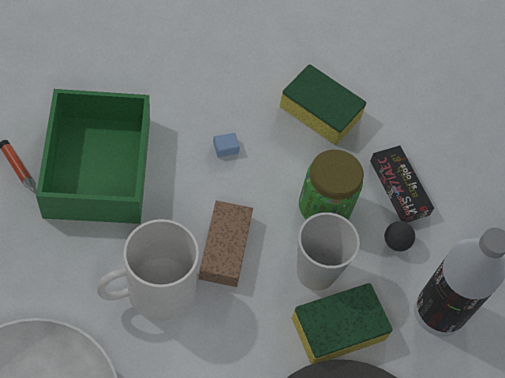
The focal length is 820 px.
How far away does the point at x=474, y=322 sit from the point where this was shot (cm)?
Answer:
Around 103.3 centimeters
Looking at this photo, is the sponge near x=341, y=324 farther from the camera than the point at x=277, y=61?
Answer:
No
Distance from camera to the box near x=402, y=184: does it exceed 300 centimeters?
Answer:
No
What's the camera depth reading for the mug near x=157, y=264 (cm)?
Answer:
Around 102.8 centimeters
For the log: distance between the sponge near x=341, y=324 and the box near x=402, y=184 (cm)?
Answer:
Around 22.7 centimeters
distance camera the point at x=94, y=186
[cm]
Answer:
Around 107.5 centimeters
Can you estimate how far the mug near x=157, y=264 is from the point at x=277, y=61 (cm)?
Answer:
Around 37.4 centimeters
